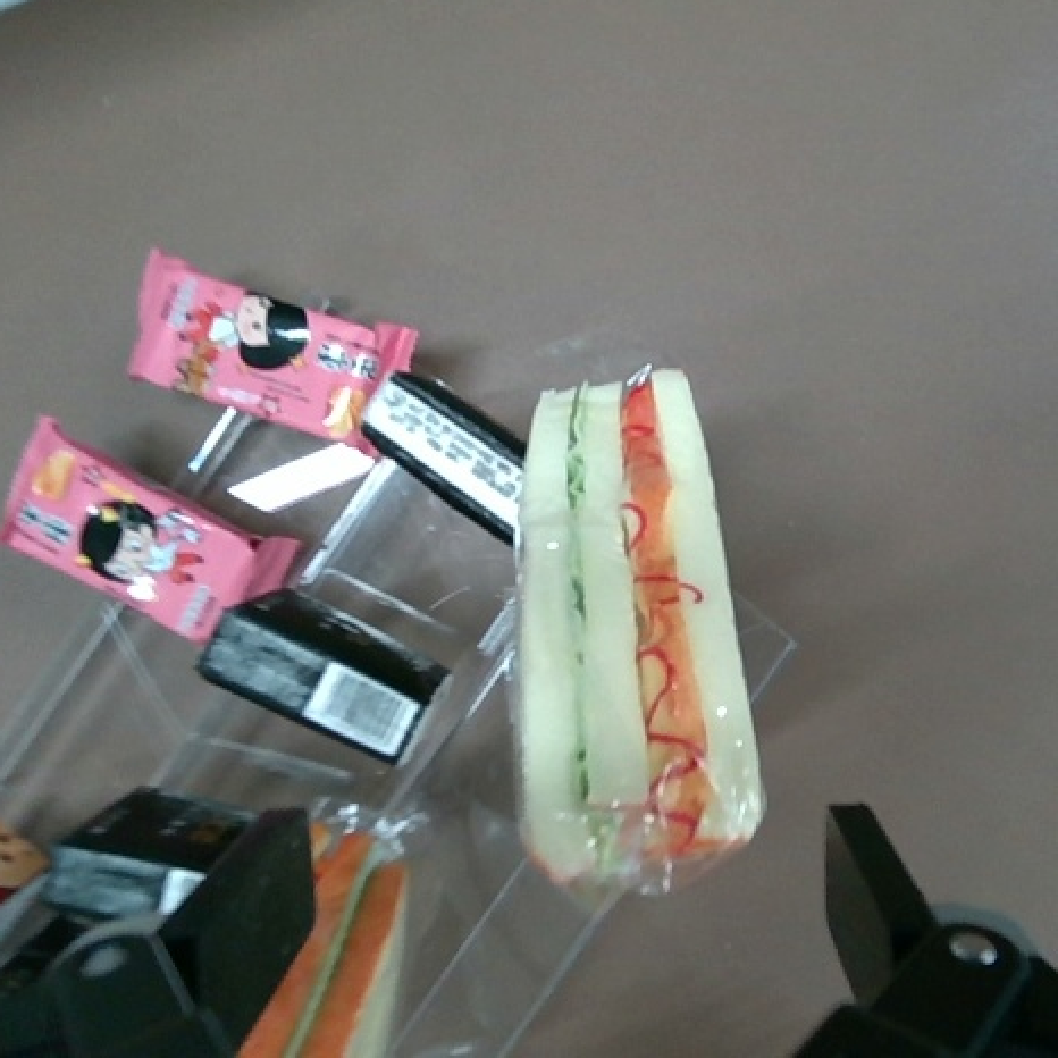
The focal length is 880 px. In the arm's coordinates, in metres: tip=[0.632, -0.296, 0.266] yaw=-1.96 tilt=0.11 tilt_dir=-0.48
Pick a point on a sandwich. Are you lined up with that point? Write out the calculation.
Sandwich: at (636, 627)
Going straight down, the gripper lands at: (585, 765)
Offset right in the image ≈ 0.011 m
Offset up in the image ≈ 0.025 m
Image right, in the arm's axes = (cos(yaw), sin(yaw)) = (cos(-1.96), sin(-1.96)) = (-0.379, -0.925)
Image up, in the arm's axes = (-sin(yaw), cos(yaw)) = (0.925, -0.379)
Move = offset right × image right + offset up × image up = 0.011 × (-0.379, -0.925) + 0.025 × (0.925, -0.379) = (0.019, -0.020) m
New position = tip + move = (0.632, -0.296) + (0.019, -0.020) = (0.651, -0.316) m
Length of the move = √(0.019² + (-0.020)²) = 0.028 m
Lined up (within 0.02 m)? 0.028 ≥ 0.02, so no
